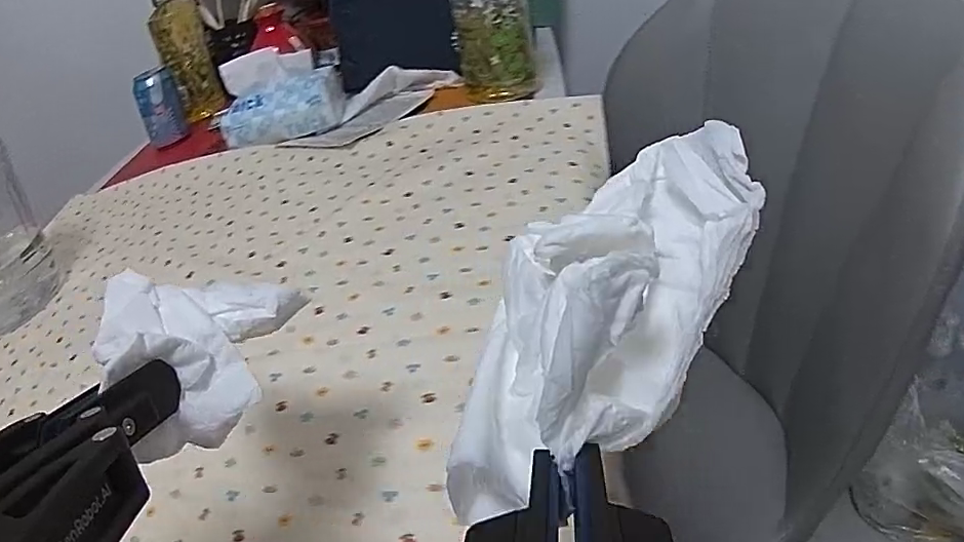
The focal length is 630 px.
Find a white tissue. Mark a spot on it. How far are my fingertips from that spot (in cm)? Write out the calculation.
Where the fingertips would meet: pixel (561, 474), depth ~ 12.9 cm
White tissue: pixel (616, 289), depth ~ 13.5 cm
Forward = object depth - fingertip depth = 13.5 - 12.9 = 0.6 cm
Right of the fingertips ~ 1.2 cm
Down from the fingertips ~ -3.9 cm
Straight-line distance = sqrt(forward**2 + right**2 + down**2) = sqrt(0.6**2 + 1.2**2 + (-3.9)**2) = 4.1 cm
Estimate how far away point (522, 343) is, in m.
0.139
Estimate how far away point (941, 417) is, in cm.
92.3
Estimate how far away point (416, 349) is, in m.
0.362
